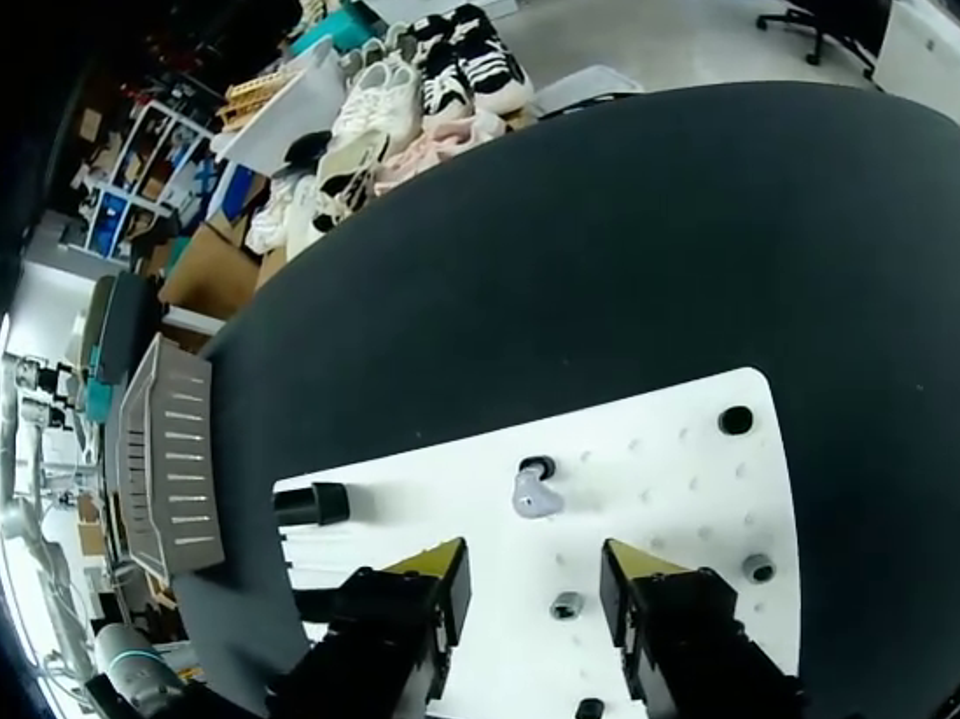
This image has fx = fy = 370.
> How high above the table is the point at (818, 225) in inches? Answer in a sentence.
It's 0.0 in up.
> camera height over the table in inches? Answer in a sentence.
It's 6.1 in up.
